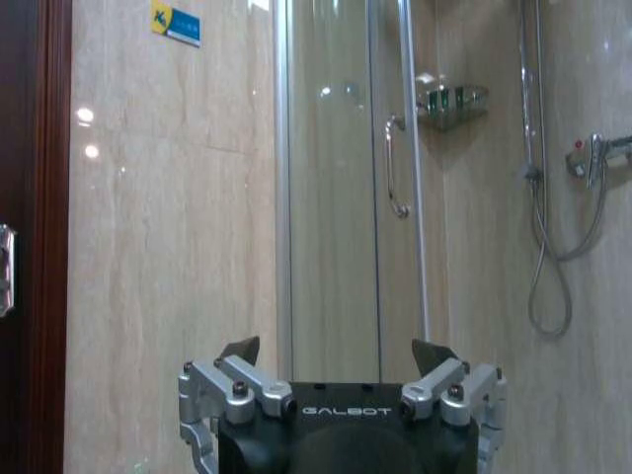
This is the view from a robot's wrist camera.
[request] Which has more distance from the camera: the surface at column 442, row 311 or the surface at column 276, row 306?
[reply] the surface at column 442, row 311
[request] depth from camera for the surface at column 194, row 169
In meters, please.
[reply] about 0.866 m
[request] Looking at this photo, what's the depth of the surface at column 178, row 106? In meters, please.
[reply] about 0.854 m
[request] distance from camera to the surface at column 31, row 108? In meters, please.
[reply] about 0.692 m
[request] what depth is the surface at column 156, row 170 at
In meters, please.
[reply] about 0.814 m
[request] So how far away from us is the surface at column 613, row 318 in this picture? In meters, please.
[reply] about 0.999 m
